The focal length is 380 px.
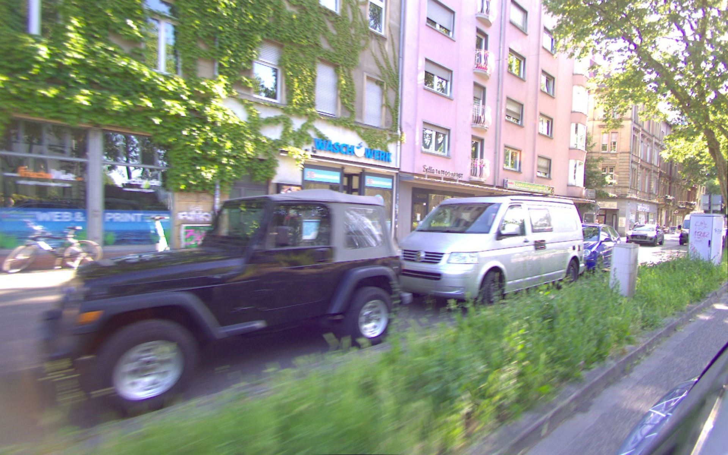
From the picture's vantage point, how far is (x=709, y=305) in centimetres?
729

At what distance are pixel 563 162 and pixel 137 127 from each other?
28.3 meters

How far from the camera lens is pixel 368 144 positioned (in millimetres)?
15373

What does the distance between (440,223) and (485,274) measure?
136 cm

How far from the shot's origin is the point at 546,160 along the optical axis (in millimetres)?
26447

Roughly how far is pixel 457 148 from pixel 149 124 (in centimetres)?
1415

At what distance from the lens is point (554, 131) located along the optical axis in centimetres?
2692

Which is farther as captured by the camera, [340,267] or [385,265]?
[385,265]

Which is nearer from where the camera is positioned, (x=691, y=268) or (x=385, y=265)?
(x=385, y=265)

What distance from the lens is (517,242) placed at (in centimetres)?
667

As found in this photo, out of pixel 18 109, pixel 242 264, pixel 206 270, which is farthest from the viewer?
pixel 18 109

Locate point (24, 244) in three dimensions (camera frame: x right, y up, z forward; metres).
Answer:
(-7.21, -0.44, 8.11)

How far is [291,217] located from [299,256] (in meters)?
1.22

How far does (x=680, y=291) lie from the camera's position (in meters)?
7.15

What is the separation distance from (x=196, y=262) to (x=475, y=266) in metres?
4.14

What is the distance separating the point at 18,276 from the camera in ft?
25.5

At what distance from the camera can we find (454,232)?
21.1 feet

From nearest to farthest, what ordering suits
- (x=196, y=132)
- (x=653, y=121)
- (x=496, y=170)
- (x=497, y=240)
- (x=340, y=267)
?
(x=340, y=267) → (x=497, y=240) → (x=196, y=132) → (x=496, y=170) → (x=653, y=121)

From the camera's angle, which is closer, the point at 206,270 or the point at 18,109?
the point at 206,270

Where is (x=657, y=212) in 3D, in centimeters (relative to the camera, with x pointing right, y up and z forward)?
(3963, 135, 4995)

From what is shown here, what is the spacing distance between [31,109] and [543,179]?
26669mm

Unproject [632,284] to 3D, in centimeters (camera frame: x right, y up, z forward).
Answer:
(467, -101, 642)

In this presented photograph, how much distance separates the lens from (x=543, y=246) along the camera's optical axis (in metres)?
7.18
